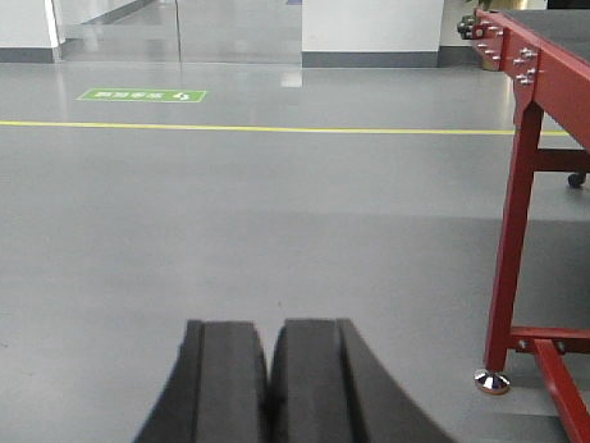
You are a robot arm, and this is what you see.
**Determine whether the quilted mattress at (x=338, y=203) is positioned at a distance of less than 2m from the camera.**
I'd need a view that shows the quilted mattress, and this one doesn't.

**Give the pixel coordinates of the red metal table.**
(x=581, y=100)

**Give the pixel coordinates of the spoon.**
No spoon in view, so I can't say.

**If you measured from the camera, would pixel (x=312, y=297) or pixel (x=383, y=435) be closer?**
pixel (x=383, y=435)

